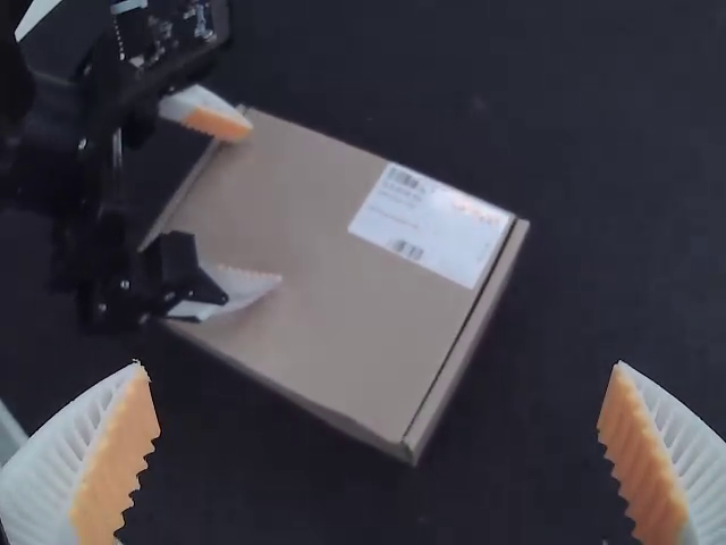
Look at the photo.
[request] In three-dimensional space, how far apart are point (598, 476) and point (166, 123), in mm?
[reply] 410 mm
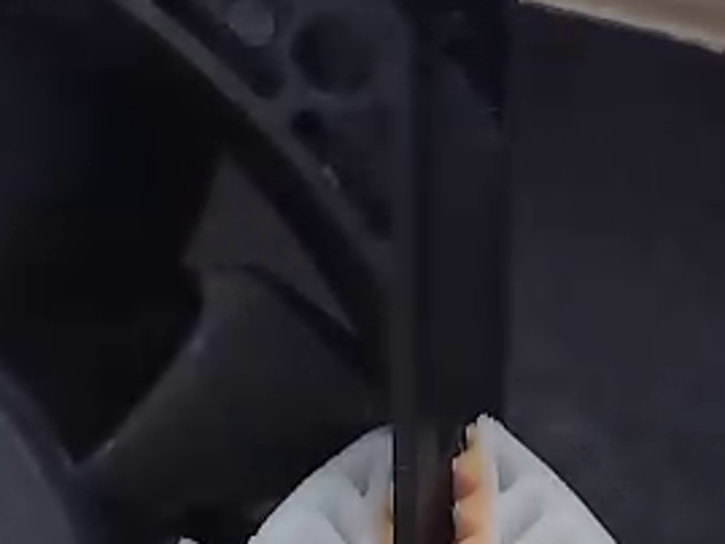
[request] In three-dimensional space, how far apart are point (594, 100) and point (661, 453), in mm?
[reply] 82 mm
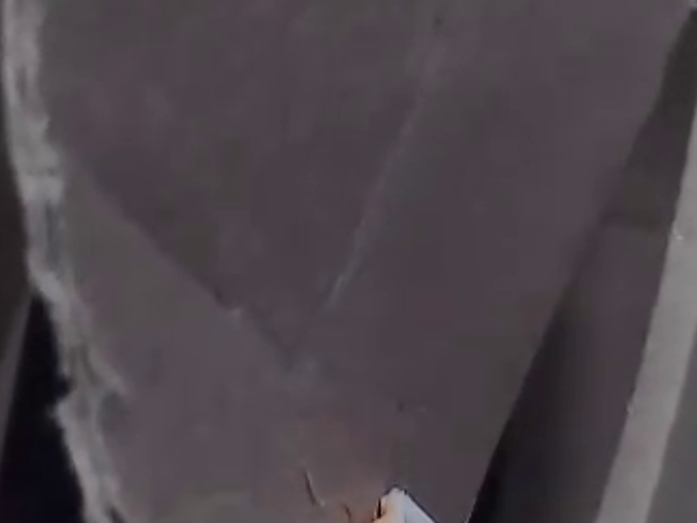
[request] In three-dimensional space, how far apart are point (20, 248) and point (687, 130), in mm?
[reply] 175 mm
